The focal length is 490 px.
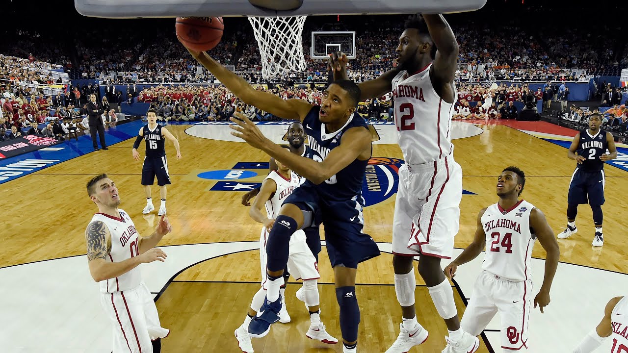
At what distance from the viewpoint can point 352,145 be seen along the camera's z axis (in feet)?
9.71

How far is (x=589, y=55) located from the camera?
104 feet

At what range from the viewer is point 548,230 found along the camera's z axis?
342 cm

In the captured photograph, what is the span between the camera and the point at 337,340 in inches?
162

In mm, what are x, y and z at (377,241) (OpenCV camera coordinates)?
(880, 907, 6805)

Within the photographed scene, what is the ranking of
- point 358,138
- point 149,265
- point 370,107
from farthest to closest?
point 370,107, point 149,265, point 358,138

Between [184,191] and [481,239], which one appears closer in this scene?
[481,239]

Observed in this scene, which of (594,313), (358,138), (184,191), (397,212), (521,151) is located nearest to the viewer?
(358,138)

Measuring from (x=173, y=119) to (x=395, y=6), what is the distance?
22140 millimetres

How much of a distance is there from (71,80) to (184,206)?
2329 cm

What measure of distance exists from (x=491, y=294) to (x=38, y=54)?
36.0 m

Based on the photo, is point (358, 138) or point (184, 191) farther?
point (184, 191)

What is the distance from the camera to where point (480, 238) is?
12.5 ft

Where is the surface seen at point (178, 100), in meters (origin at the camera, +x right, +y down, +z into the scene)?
(-6.72, -3.77, 24.23)

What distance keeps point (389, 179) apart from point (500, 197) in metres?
6.93

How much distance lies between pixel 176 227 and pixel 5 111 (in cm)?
1162

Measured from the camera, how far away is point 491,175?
36.3 feet

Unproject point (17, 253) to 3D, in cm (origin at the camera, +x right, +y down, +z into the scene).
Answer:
(-387, 100, 637)

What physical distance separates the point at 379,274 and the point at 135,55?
33546 millimetres

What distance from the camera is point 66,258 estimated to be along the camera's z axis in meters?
6.16

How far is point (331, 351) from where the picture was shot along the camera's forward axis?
4004mm

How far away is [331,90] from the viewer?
3129 mm

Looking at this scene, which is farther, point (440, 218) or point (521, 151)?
point (521, 151)
